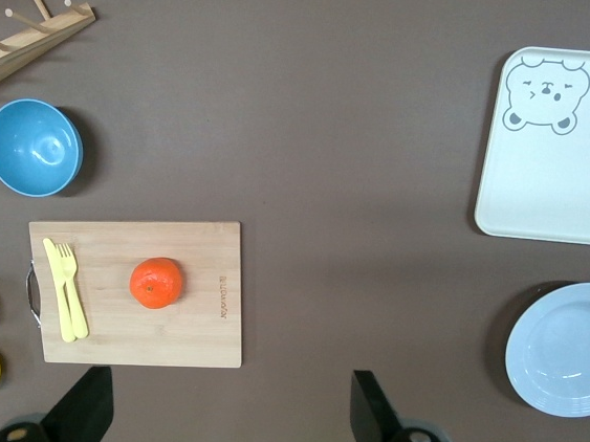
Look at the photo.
If the camera stays put, does the plate seen at (549, 339) need to go right or left to end up horizontally centred?
Answer: left
Assuming the orange seen at (155, 282) stays put, should the tray seen at (534, 179) be carried down or up in the picture to reach it?
Answer: down
Direction check: does moving the tray seen at (534, 179) to the orange seen at (155, 282) mean going left or right in the image?
Answer: left
The plate seen at (549, 339) is the goal: which vertical direction on screen gets the tray seen at (534, 179) there?
Answer: down
is a 3.2 centimeters opening between the fingers wide enough for the orange seen at (155, 282)? (Y/N)
Answer: N
